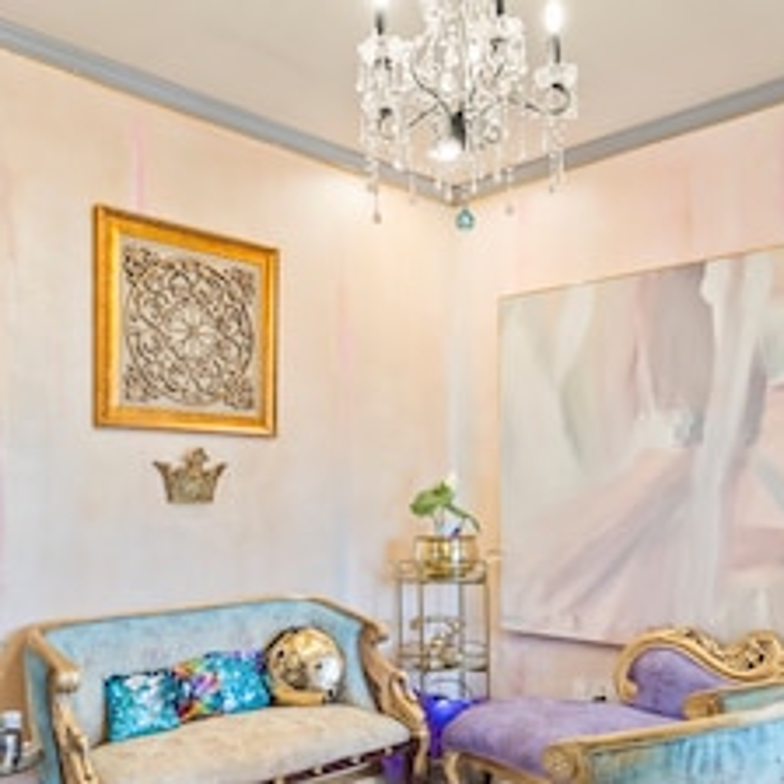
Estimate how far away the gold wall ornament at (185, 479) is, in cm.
366.6
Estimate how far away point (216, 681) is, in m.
3.56
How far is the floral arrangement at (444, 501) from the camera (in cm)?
437.5
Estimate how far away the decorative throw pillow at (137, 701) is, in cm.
329.9
